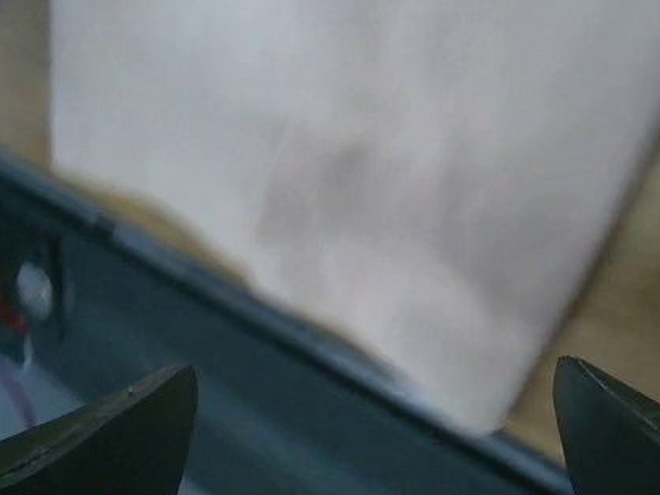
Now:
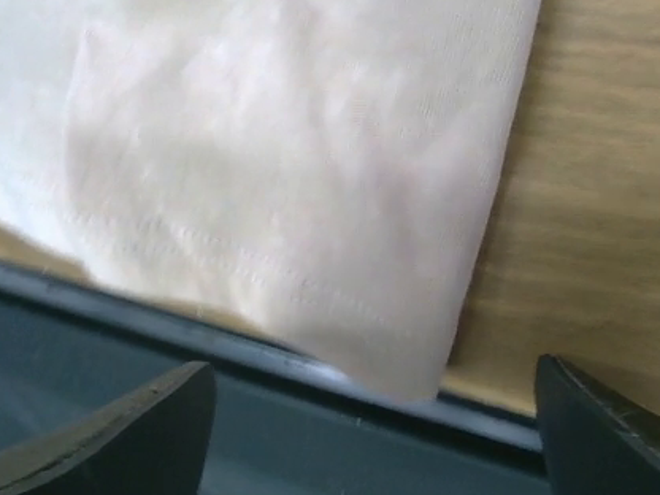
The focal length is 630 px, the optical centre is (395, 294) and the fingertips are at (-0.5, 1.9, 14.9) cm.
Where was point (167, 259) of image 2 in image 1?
[313, 281]
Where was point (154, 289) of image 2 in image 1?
[298, 299]
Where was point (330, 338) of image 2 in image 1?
[423, 365]
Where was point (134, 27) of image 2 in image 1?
[333, 123]
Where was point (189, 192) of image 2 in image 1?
[341, 240]
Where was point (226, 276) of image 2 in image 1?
[355, 303]
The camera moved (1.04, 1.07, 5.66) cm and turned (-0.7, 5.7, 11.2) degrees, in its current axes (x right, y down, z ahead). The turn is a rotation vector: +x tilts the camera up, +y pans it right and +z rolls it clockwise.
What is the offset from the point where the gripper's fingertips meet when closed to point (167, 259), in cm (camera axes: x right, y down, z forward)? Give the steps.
In image 1: (313, 281)
Lens distortion: small
With the camera's turn undone = (313, 281) rotated by (0.7, -5.7, -11.2) degrees = (247, 296)
Disparity in x = 247 - 167 = 80 px
Pixels from centre = 247 - 395 = -148 px
Depth = (focal length × move right - pixels from centre × move ahead) / disparity = (630 × 1.04 - (-148) × 5.66) / 80 = (655.2 - (-837.68)) / 80 = 1492.88 / 80 = 18.7 cm
Right of the camera = (x - centre x) × depth / focal length = (167 - 395) × 18.7 / 630 = -6.8 cm
Down from the camera = (y - centre y) × depth / focal length = (259 - 294) × 18.7 / 630 = -1.0 cm
From the fingertips = (right, down, depth) - fingertips = (-6.8, -1.0, 18.7) - (-0.5, 1.9, 14.9) = (-6.3, -2.9, 3.8) cm
Would the fingertips close on that exact spot? no
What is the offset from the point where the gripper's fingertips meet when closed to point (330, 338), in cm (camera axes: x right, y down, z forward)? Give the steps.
In image 1: (423, 365)
Lens distortion: small
With the camera's turn undone = (423, 365) rotated by (0.7, -5.7, -11.2) degrees = (373, 357)
Disparity in x = 373 - 330 = 43 px
Pixels from centre = 373 - 395 = -22 px
Depth = (focal length × move right - pixels from centre × move ahead) / disparity = (630 × 1.04 - (-22) × 5.66) / 43 = (655.2 - (-124.52)) / 43 = 779.72 / 43 = 18.1 cm
Right of the camera = (x - centre x) × depth / focal length = (330 - 395) × 18.1 / 630 = -1.9 cm
Down from the camera = (y - centre y) × depth / focal length = (338 - 294) × 18.1 / 630 = 1.3 cm
From the fingertips = (right, down, depth) - fingertips = (-1.9, 1.3, 18.1) - (-0.5, 1.9, 14.9) = (-1.4, -0.6, 3.2) cm
Would the fingertips close on that exact spot? no
